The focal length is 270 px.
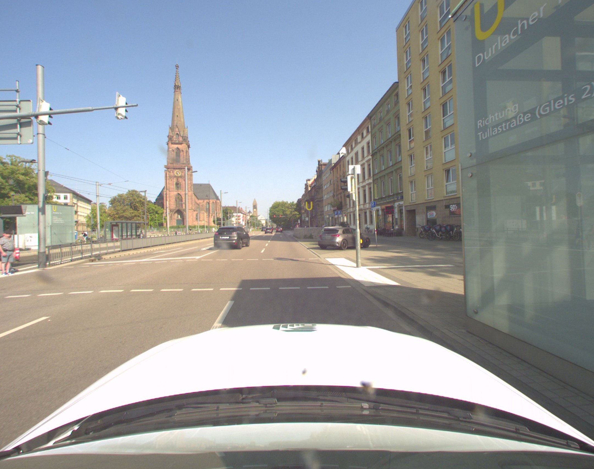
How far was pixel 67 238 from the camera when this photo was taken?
2688 cm

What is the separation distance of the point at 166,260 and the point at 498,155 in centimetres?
1318

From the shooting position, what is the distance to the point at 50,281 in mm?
8122

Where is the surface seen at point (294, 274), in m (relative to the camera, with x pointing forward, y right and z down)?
(8.25, -0.09, 1.21)

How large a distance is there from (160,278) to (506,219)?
809 cm

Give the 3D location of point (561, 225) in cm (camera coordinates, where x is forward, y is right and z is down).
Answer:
(238, 230, -8)

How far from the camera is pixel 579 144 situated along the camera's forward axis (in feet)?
7.17

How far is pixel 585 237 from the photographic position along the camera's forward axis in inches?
87.1

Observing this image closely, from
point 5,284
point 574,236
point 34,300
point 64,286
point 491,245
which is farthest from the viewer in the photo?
point 5,284

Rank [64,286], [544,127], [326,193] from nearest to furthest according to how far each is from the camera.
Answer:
[544,127], [64,286], [326,193]

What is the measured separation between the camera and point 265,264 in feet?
35.4

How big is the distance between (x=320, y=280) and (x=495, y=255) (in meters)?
4.75

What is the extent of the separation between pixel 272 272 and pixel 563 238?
7144 mm

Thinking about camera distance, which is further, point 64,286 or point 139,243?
point 139,243

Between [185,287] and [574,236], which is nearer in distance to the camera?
[574,236]

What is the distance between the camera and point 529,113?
2564 mm

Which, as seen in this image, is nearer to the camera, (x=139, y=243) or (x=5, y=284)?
(x=5, y=284)

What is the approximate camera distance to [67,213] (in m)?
26.9

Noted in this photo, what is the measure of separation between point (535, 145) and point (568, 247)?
957 millimetres

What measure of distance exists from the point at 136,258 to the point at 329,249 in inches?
445

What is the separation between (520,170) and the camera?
2.70m

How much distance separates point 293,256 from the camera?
13.4 metres

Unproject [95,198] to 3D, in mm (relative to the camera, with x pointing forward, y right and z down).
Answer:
(30642, -23683, -4198)
